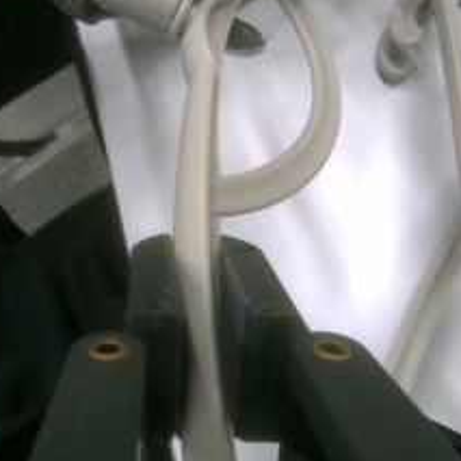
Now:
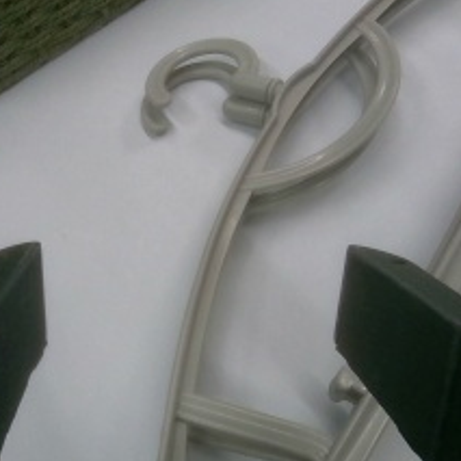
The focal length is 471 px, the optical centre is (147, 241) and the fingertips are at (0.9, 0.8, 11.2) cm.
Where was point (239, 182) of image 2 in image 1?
out of view
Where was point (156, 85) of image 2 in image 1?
[404, 17]
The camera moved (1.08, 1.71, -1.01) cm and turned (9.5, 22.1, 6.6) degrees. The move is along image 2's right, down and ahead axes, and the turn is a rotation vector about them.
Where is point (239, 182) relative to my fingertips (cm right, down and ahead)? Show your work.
Same point in image 1: out of view, so can't triangulate
Depth ≈ 21.1 cm
Right of the camera = (x - centre x) × depth / focal length = (239 - 147) × 21.1 / 471 = 4.1 cm
Down from the camera = (y - centre y) × depth / focal length = (182 - 241) × 21.1 / 471 = -2.6 cm
Offset = (right, down, depth) - fingertips = (4.1, -2.6, 21.1) - (0.9, 0.8, 11.2) = (3.2, -3.4, 9.9) cm
Would closing now pinch that exact spot? no
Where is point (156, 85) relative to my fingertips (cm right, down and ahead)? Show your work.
Same point in image 1: (404, 17)
Lens distortion: small
Without the rotation = (404, 17) rotated by (-9.5, -22.1, -6.6) degrees = (175, 111)
Disparity in y = 111 - 85 = 26 px
Pixels from centre = 111 - 241 = -130 px
Depth = (focal length × move down - pixels from centre × move ahead) / disparity = (471 × 1.71 - (-130) × (-1.01)) / 26 = (805.41 - 131.3) / 26 = 674.11 / 26 = 25.9 cm
Right of the camera = (x - centre x) × depth / focal length = (156 - 147) × 25.9 / 471 = 0.5 cm
Down from the camera = (y - centre y) × depth / focal length = (85 - 241) × 25.9 / 471 = -8.6 cm
Offset = (right, down, depth) - fingertips = (0.5, -8.6, 25.9) - (0.9, 0.8, 11.2) = (-0.4, -9.4, 14.7) cm
Would closing now pinch that exact spot? no
